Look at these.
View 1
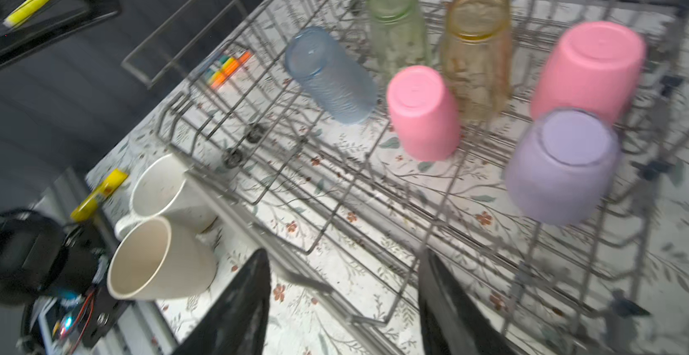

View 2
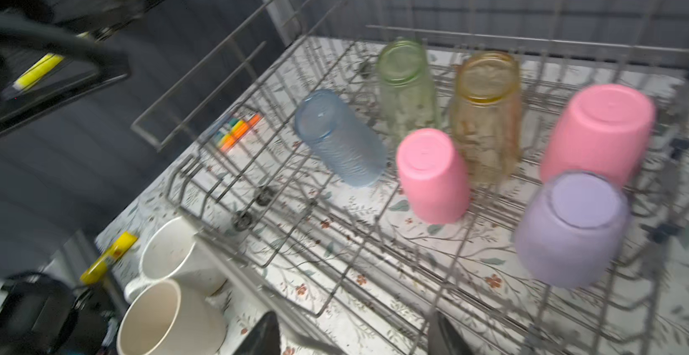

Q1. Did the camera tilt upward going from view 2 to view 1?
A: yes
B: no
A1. B

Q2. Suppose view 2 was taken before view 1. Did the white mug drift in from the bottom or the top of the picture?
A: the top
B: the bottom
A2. B

